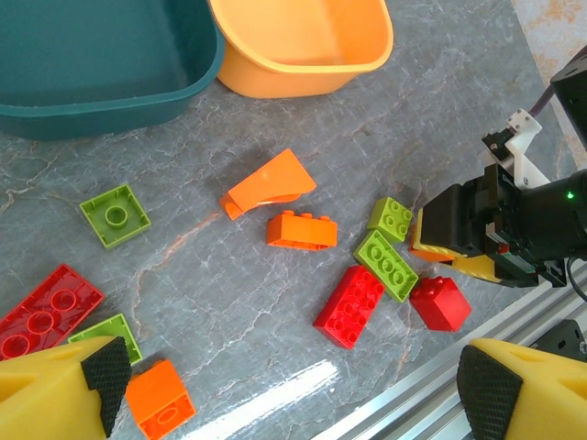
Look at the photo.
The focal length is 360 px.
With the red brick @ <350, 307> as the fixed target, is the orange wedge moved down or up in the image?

down

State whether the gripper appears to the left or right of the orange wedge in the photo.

right

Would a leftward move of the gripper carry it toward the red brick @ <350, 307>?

no

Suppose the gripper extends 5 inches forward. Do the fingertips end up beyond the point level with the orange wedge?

no

